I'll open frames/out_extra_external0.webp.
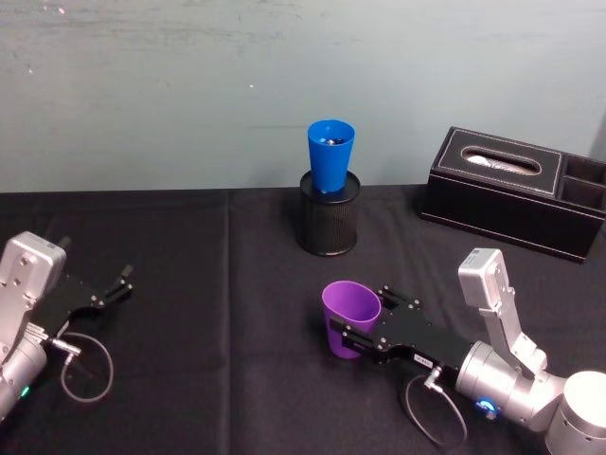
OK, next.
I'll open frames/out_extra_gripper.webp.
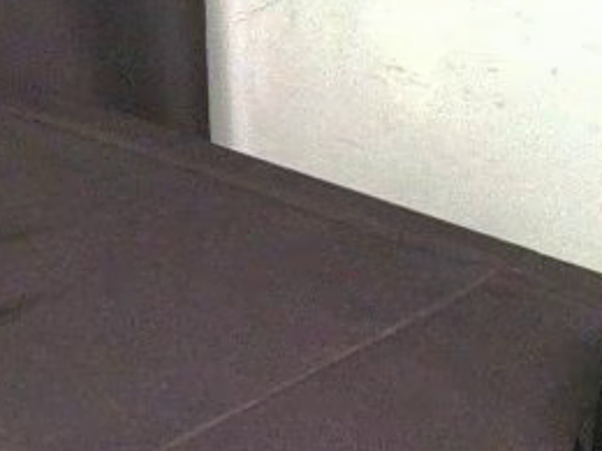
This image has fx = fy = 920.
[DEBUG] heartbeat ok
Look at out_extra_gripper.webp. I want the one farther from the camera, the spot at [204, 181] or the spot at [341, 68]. Of the spot at [204, 181] and the spot at [341, 68], the one sitting further away is the spot at [341, 68].
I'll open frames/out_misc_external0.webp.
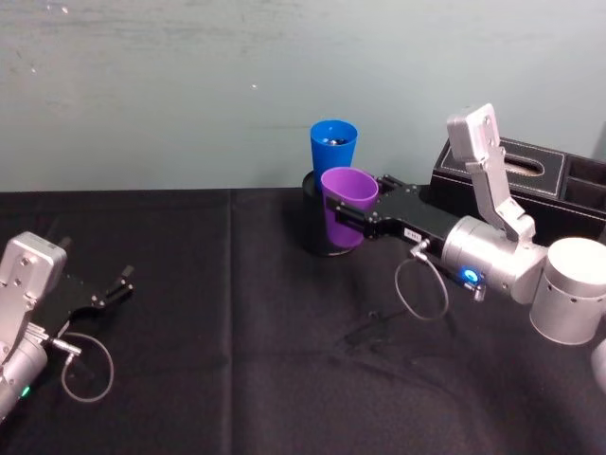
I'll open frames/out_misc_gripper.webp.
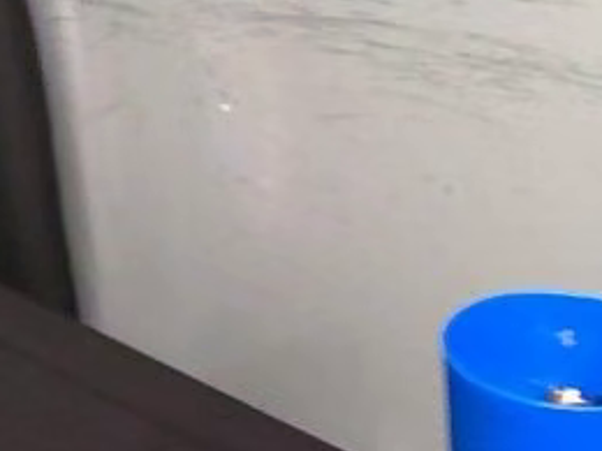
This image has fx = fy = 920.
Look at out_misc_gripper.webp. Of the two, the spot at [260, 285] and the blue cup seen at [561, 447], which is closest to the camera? Measured from the camera, the closer of the spot at [260, 285] and the blue cup seen at [561, 447] is the blue cup seen at [561, 447].
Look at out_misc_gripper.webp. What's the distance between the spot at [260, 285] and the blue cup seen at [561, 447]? The Euclidean distance from the spot at [260, 285] to the blue cup seen at [561, 447] measures 69.2 centimetres.
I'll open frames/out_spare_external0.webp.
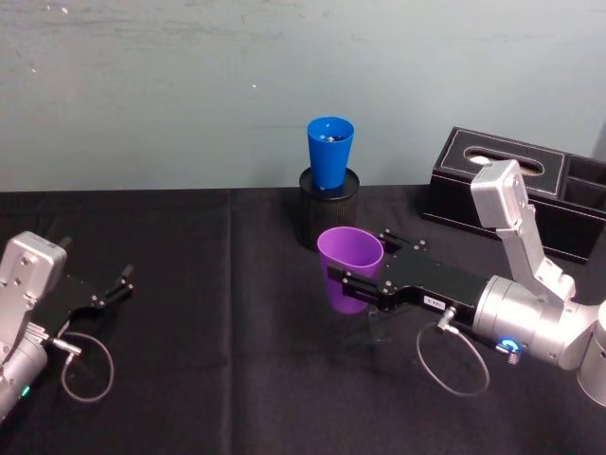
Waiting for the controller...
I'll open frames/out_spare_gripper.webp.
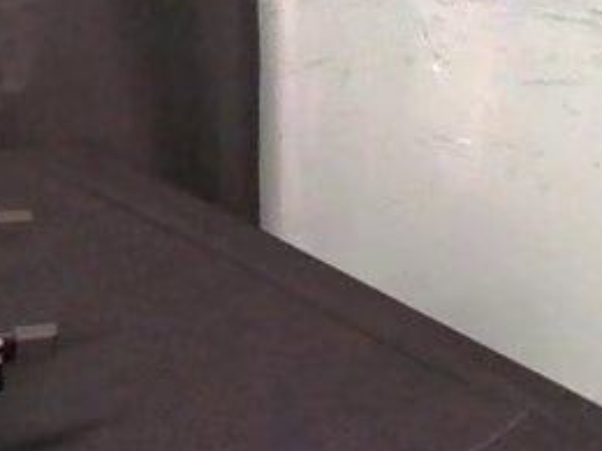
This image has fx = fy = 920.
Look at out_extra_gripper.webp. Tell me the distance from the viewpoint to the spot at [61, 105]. The distance from the camera to the spot at [61, 105] is 79.9 centimetres.
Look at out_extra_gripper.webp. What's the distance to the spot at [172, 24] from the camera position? The z-distance from the camera to the spot at [172, 24] is 99.7 centimetres.
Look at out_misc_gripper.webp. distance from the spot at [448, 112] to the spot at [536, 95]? From the spot at [448, 112] to the spot at [536, 95] it is 7.3 centimetres.
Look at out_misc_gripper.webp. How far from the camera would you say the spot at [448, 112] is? The spot at [448, 112] lies at roughly 69.4 centimetres from the camera.
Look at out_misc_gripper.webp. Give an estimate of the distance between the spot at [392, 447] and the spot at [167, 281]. The segment joining the spot at [392, 447] and the spot at [167, 281] has a length of 32.2 centimetres.
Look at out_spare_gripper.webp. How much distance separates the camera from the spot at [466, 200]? The camera depth at the spot at [466, 200] is 92.0 centimetres.
